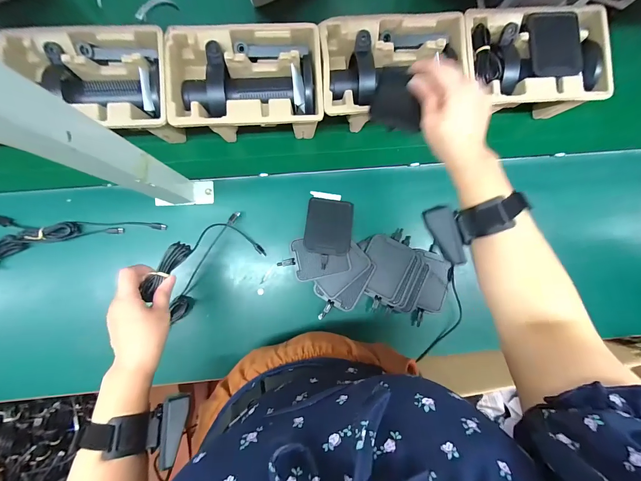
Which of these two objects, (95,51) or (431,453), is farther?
(95,51)

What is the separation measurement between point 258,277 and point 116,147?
0.290 metres

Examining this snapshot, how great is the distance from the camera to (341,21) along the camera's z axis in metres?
0.439

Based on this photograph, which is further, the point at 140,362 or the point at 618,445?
the point at 140,362

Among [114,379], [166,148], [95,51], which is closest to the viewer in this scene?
[114,379]

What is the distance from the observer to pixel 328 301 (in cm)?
51.1

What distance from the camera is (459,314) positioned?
51.3 cm

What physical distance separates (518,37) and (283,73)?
1.226 feet

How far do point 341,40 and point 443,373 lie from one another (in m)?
0.583

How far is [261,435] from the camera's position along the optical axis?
0.660ft

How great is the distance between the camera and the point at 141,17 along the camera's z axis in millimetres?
513

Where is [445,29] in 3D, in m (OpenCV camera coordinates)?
(0.194, -0.328, 0.456)

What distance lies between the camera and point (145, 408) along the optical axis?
0.318 meters

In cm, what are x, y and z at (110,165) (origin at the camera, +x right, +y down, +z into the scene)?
(-21.3, -7.6, 29.8)

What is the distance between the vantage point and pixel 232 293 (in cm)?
53.1

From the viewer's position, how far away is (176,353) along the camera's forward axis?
503mm

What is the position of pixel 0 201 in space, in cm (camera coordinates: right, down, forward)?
(-51.4, -6.3, 47.2)

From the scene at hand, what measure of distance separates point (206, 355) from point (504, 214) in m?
0.516

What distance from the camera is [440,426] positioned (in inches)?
7.20

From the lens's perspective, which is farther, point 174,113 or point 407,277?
point 407,277

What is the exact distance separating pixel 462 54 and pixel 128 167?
492mm

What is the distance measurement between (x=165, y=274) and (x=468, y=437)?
0.371 m

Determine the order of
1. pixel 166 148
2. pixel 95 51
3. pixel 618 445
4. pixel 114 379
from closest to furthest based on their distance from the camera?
pixel 618 445, pixel 114 379, pixel 95 51, pixel 166 148
